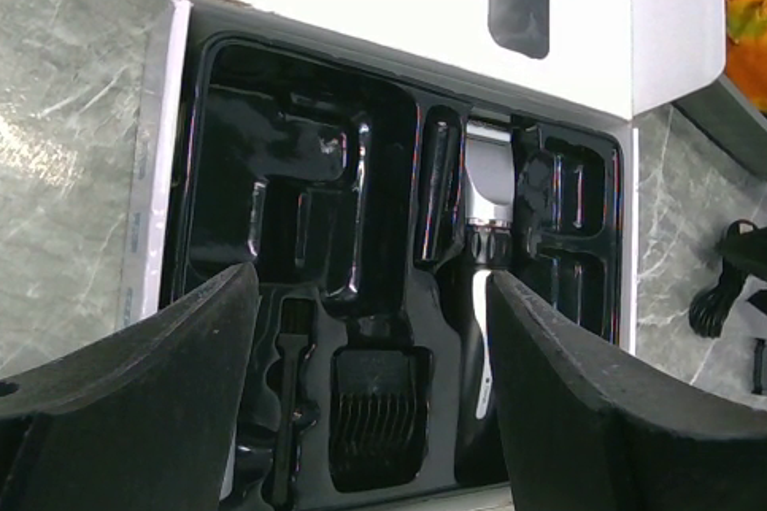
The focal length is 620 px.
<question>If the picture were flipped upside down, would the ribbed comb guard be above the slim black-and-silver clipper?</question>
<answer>Yes.</answer>
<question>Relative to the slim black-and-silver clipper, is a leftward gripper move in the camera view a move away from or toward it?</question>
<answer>Away from.</answer>
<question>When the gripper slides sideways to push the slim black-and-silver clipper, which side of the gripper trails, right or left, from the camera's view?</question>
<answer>Left.</answer>
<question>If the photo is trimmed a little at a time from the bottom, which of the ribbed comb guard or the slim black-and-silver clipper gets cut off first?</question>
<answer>The ribbed comb guard.</answer>
